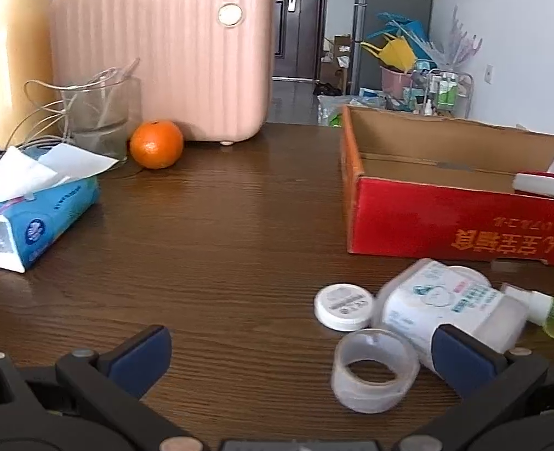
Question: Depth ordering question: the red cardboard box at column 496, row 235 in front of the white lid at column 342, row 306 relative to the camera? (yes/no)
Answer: no

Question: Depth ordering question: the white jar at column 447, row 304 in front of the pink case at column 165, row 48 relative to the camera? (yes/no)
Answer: yes

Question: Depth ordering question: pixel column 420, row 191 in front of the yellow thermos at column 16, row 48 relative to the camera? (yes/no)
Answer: yes

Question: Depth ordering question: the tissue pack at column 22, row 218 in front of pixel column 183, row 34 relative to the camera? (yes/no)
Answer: yes

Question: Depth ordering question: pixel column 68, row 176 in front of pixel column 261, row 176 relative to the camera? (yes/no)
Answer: yes

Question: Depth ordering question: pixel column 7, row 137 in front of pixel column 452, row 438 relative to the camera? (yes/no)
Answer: no

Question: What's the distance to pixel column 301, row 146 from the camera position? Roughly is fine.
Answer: 554 mm

